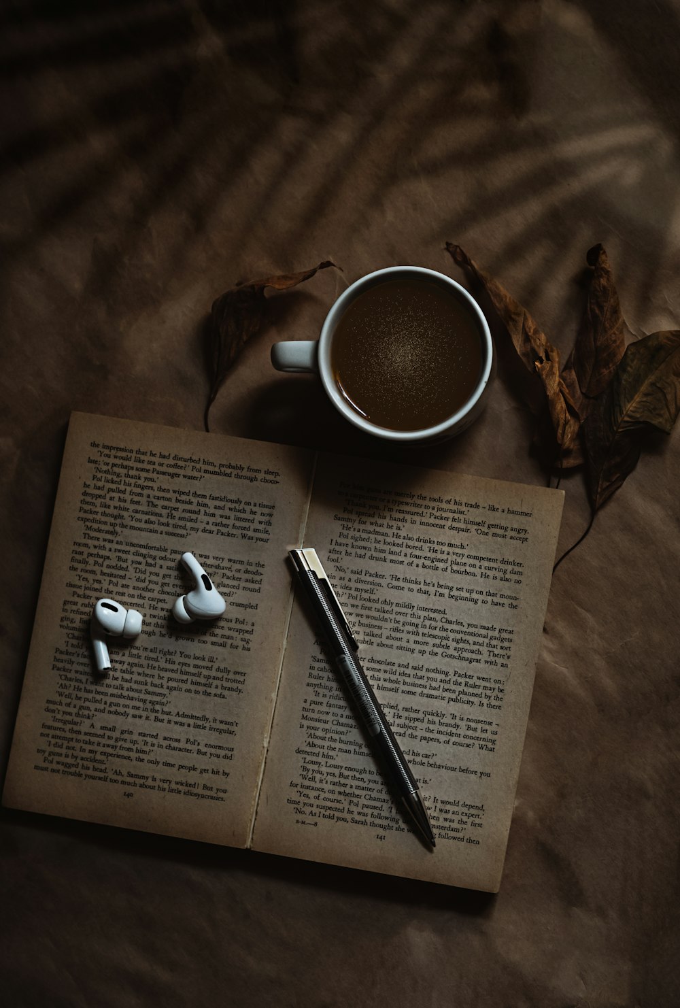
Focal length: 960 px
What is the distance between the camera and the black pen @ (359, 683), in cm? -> Estimated at 42.0 cm.
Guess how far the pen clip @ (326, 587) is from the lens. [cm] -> About 42.3 cm from the camera.
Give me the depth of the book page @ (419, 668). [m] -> That's 0.426 m.
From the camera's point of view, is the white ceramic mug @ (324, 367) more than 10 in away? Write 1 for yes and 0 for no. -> 1
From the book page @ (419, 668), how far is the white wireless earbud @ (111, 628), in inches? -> Straight line: 5.4 in.
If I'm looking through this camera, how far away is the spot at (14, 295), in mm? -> Around 444 mm.
